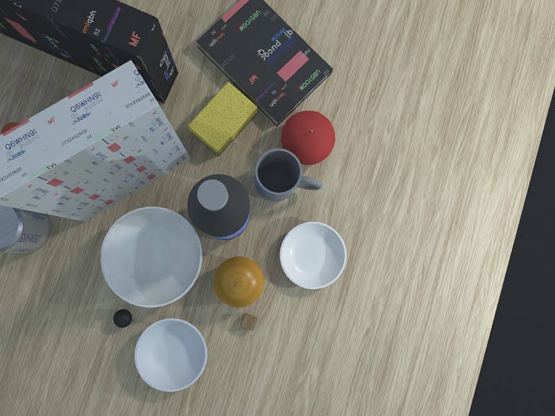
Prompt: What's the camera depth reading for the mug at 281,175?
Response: 822 millimetres

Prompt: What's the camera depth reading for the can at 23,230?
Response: 695 millimetres

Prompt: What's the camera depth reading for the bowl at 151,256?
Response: 799 millimetres

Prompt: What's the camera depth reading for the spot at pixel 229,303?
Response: 750 millimetres

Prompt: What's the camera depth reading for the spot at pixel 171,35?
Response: 835 millimetres

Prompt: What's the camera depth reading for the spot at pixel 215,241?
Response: 811 millimetres

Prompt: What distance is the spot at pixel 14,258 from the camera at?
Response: 791 millimetres

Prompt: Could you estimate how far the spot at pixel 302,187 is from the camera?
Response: 800 millimetres

